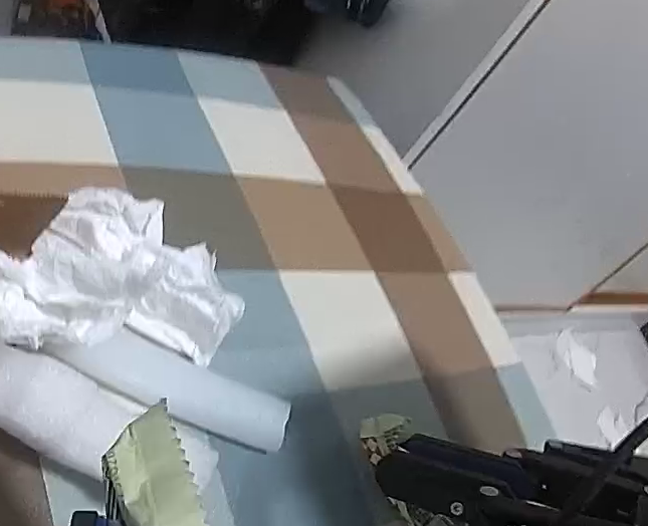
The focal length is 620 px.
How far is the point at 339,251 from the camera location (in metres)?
0.322

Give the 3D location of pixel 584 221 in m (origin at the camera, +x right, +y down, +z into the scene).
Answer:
(0.378, -0.073, 0.833)

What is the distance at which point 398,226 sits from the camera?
368 millimetres

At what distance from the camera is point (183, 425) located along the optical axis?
20.9 cm

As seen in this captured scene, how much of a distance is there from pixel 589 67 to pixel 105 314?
528mm

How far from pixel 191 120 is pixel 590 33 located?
37.8 centimetres

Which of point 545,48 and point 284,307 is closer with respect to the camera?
point 284,307

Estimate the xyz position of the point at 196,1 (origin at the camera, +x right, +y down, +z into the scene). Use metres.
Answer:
(-0.096, -0.233, 0.505)

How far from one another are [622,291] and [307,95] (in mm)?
1122

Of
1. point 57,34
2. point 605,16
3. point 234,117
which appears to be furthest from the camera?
point 57,34

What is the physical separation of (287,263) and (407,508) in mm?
124

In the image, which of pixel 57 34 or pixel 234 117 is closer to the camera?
pixel 234 117

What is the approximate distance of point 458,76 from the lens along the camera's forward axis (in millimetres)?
480

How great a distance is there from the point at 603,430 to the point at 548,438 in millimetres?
1056

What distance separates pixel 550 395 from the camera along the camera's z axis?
1.170 metres

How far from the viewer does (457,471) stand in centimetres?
21.2

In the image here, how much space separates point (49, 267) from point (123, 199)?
78mm

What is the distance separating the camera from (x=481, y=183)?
62.9cm

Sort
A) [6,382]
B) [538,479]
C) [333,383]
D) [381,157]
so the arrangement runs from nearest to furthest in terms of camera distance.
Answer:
[6,382] → [538,479] → [333,383] → [381,157]

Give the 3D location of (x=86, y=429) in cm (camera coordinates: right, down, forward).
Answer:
(-6.4, 4.5, 15.5)

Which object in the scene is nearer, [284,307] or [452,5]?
[284,307]

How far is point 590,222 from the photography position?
845mm

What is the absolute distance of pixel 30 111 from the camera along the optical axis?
0.265 meters
